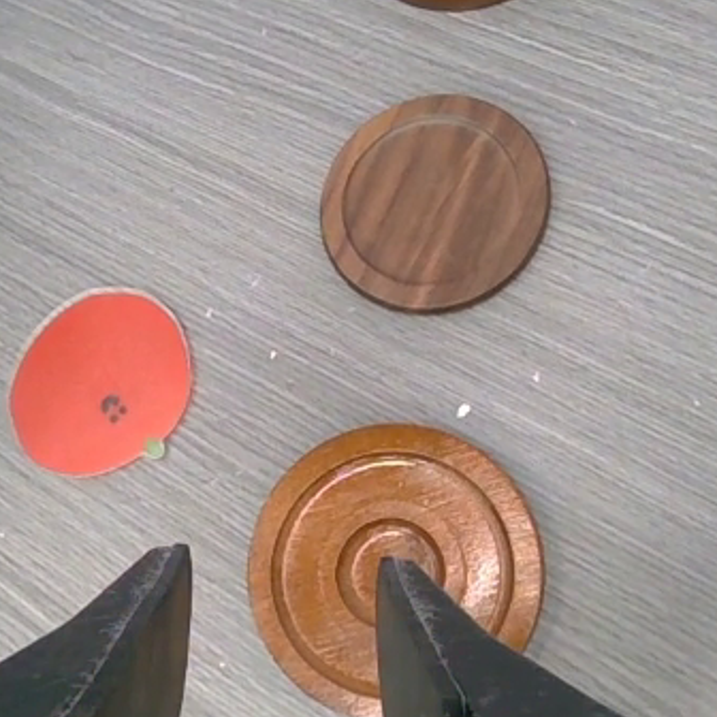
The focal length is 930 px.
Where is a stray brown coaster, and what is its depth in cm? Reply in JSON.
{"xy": [397, 489], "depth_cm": 34.4}
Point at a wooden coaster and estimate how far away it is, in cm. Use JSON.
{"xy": [436, 201], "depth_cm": 36.1}
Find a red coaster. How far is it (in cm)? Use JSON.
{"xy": [103, 380], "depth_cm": 39.5}
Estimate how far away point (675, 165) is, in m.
0.342
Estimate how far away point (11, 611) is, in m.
0.392
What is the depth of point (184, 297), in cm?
39.2
